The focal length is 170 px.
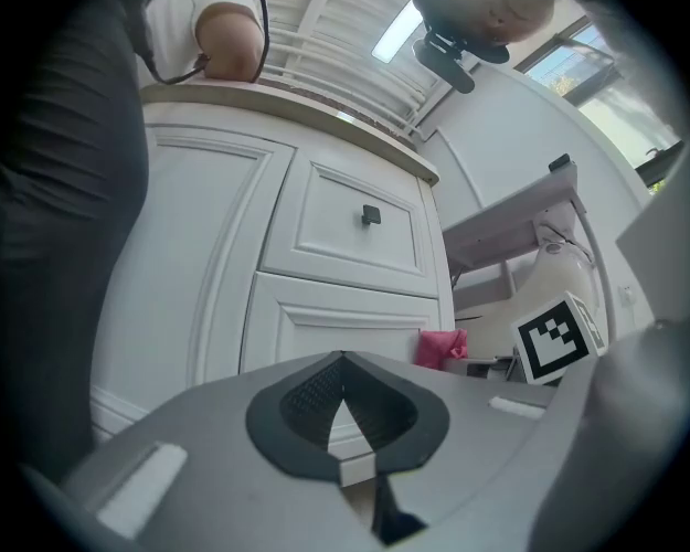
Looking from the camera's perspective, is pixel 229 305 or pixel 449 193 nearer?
pixel 229 305

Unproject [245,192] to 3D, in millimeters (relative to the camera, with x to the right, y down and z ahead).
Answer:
(-127, -106, 180)

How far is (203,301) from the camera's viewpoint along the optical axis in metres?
0.134

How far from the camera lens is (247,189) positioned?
18.3cm

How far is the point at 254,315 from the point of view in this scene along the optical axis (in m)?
0.151

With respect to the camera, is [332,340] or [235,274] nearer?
[235,274]

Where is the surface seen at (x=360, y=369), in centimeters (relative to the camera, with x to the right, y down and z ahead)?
(0.9, 5.2, 8.5)

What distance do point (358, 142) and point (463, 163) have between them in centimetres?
148.2

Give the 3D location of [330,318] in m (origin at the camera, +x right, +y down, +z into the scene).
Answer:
(-0.016, 0.048, 0.184)

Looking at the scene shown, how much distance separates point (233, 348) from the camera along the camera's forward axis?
5.31 inches

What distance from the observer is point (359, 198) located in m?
0.264

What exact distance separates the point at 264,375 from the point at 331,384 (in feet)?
0.133

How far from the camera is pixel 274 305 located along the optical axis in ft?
0.531

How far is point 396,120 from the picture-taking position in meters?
1.549

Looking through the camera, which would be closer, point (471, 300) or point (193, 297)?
point (193, 297)

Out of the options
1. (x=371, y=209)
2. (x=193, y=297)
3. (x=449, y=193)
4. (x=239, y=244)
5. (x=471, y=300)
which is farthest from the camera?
(x=449, y=193)

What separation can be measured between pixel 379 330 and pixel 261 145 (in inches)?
13.08

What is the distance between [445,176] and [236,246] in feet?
5.942

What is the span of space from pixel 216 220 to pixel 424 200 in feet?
1.330

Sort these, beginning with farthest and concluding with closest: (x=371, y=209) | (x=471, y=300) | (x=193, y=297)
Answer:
(x=471, y=300)
(x=371, y=209)
(x=193, y=297)

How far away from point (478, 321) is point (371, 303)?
0.532m

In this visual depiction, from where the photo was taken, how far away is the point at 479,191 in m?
1.003

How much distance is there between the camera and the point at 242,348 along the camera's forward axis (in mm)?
138
